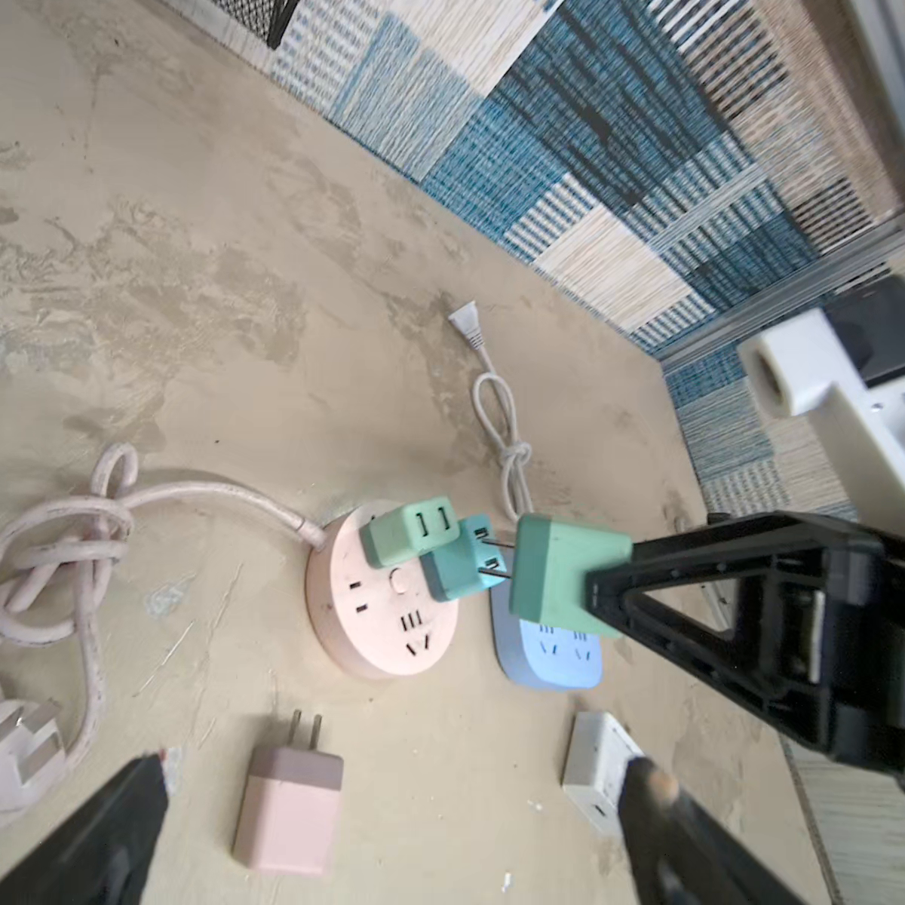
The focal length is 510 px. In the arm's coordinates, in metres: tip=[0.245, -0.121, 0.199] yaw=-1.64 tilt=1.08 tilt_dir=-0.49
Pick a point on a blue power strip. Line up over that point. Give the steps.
Blue power strip: pixel (550, 658)
Going straight down, the gripper lands at: (134, 722)
Offset right in the picture ≈ 0.271 m
Offset up in the picture ≈ 0.035 m
Picture right, in the arm's axes = (cos(yaw), sin(yaw)) = (cos(-1.64), sin(-1.64)) = (-0.069, -0.998)
Picture up, in the arm's axes = (-sin(yaw), cos(yaw)) = (0.998, -0.069)
Move = offset right × picture right + offset up × picture up = 0.271 × (-0.069, -0.998) + 0.035 × (0.998, -0.069) = (0.016, -0.273) m
New position = tip + move = (0.245, -0.121) + (0.016, -0.273) = (0.261, -0.394) m
Distance to move = √(0.016² + (-0.273)²) = 0.273 m
Lined up already (within 0.02 m)? 0.273 ≥ 0.02, so no
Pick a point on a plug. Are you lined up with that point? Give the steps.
Plug: pixel (415, 529)
Going straight down, the gripper lands at: (134, 722)
Offset right in the picture ≈ 0.109 m
Offset up in the picture ≈ 0.087 m
Picture right, in the arm's axes = (cos(yaw), sin(yaw)) = (cos(-1.64), sin(-1.64)) = (-0.069, -0.998)
Picture up, in the arm's axes = (-sin(yaw), cos(yaw)) = (0.998, -0.069)
Move = offset right × picture right + offset up × picture up = 0.109 × (-0.069, -0.998) + 0.087 × (0.998, -0.069) = (0.079, -0.115) m
New position = tip + move = (0.245, -0.121) + (0.079, -0.115) = (0.324, -0.236) m
Distance to move = √(0.079² + (-0.115)²) = 0.140 m
Lined up (within 0.02 m)? 0.140 ≥ 0.02, so no
